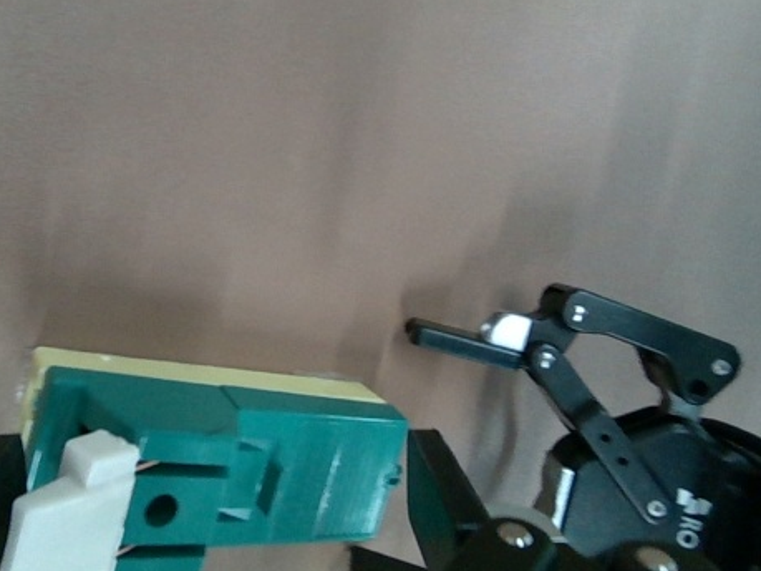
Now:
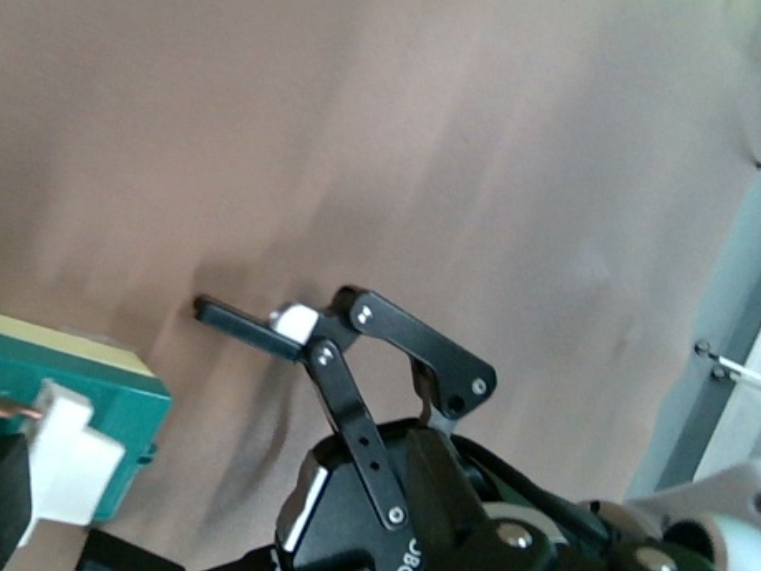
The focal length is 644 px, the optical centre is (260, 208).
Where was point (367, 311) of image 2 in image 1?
[580, 309]
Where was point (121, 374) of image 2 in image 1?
[357, 405]
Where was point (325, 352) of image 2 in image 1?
[546, 356]
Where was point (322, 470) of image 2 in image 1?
[566, 470]
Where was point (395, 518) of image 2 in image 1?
[656, 512]
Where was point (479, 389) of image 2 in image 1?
[722, 370]
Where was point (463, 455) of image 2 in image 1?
[720, 440]
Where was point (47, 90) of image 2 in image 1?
[247, 170]
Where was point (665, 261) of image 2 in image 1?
out of view
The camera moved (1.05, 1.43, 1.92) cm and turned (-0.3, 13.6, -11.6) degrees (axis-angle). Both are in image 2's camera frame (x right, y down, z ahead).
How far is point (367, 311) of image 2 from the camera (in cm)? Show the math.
Match in image 1: (580, 309)
Lens distortion: small
With the camera's turn undone = (580, 309) rotated by (0.3, -13.6, 11.6) degrees = (384, 341)
Shift in y = 341 − 311 = 30 px
Pixels from centre = 341 − 208 = 133 px
Depth = (focal length × move down − pixels from centre × move ahead) ÷ shift = (644 × 1.43 − 133 × 1.92) ÷ 30 = (920.92 − 255.36) ÷ 30 = 665.56 ÷ 30 = 22.2 cm
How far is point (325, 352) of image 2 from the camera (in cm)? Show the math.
Match in image 1: (546, 356)
Lens distortion: small
With the camera's turn undone = (546, 356) rotated by (0.3, -13.6, 11.6) degrees = (346, 379)
Shift in y = 379 − 352 = 27 px
Pixels from centre = 379 − 208 = 171 px
Depth = (focal length × move down − pixels from centre × move ahead) ÷ shift = (644 × 1.43 − 171 × 1.92) ÷ 27 = (920.92 − 328.32) ÷ 27 = 592.6 ÷ 27 = 21.9 cm
